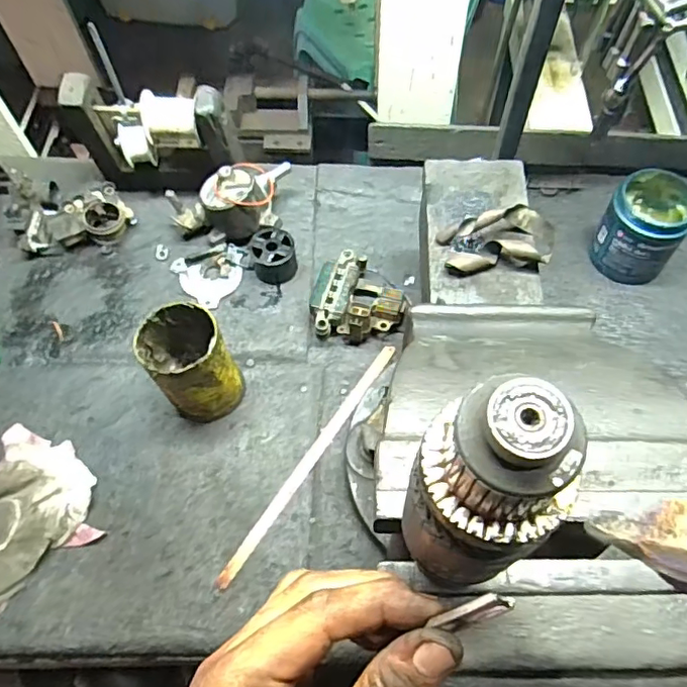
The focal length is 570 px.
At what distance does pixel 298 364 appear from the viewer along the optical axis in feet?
2.120

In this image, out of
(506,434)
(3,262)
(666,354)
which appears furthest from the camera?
(3,262)

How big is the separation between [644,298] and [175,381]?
553 mm

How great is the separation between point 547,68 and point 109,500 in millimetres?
955

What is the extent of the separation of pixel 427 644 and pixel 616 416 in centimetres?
19.1

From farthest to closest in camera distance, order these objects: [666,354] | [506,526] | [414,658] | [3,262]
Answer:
1. [3,262]
2. [666,354]
3. [414,658]
4. [506,526]

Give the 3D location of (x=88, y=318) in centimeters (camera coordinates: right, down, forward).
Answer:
(-28.6, -2.6, 67.9)

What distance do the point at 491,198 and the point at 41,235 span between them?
52.3 centimetres

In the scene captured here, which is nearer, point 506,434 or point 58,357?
point 506,434

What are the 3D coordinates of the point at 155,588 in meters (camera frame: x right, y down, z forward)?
(-0.174, 0.229, 0.539)

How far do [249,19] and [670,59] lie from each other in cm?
200.0

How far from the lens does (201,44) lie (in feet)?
7.955

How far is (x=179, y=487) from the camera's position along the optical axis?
0.587 meters

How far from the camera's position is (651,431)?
1.034ft

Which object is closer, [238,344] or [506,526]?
[506,526]

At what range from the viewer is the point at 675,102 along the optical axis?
3.504ft

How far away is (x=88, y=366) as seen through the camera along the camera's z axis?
65.7 cm

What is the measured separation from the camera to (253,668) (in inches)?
7.85

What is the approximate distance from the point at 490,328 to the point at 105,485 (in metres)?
0.416

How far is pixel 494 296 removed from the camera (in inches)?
19.53

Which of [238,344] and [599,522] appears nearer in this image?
[599,522]

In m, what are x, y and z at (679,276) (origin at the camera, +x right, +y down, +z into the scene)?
(0.425, -0.084, 0.695)

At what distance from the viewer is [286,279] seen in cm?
69.6
